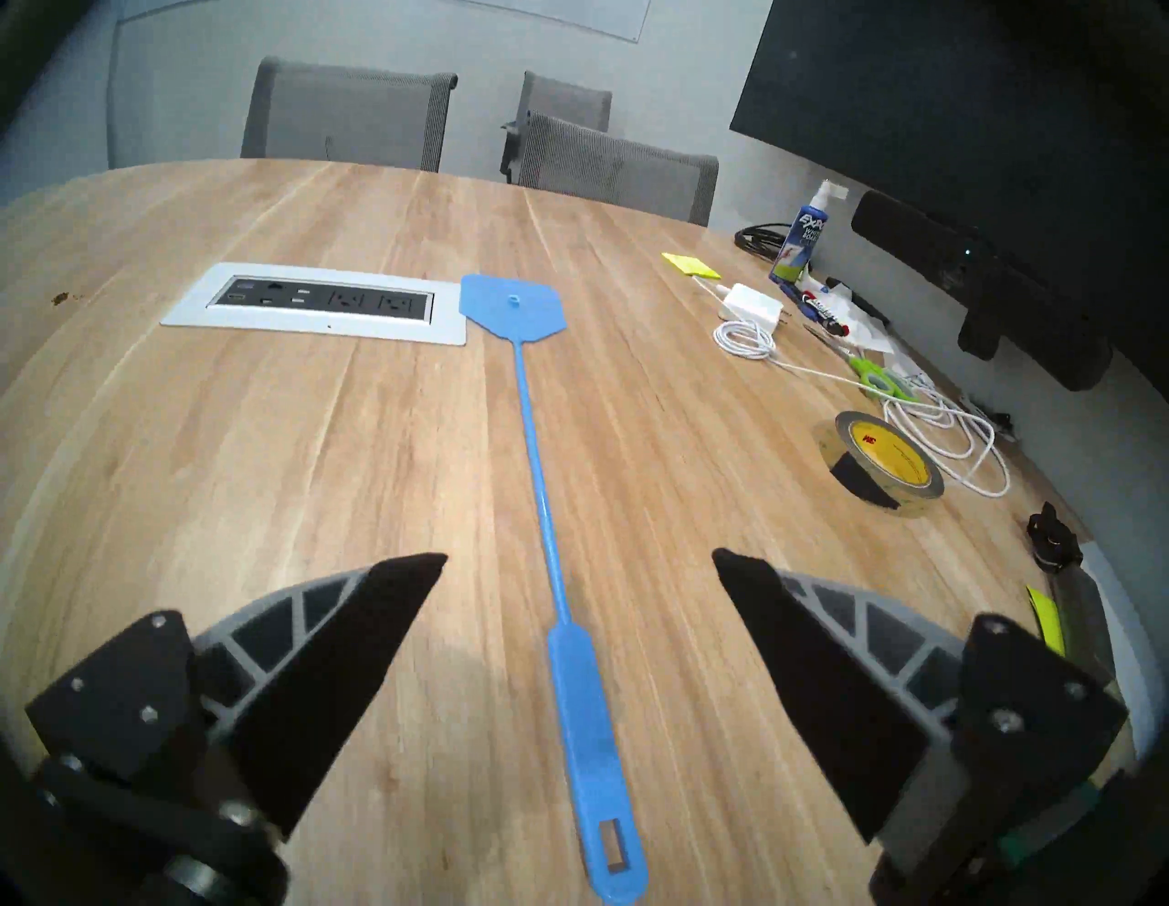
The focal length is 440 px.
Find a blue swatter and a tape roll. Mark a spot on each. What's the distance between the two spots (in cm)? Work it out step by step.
Blue swatter: pixel (521, 313), depth ≈ 43.3 cm
Tape roll: pixel (870, 454), depth ≈ 37.1 cm
Offset in the image plane ≈ 34.3 cm
Depth offset = 43.3 - 37.1 = 6.2 cm
Total distance = √(offset in the image plane² + depth offset²) = √(34.3² + 6.2²) = 34.9 cm
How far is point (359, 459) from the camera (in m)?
0.25
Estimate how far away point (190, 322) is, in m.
0.30
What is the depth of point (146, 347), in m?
0.27
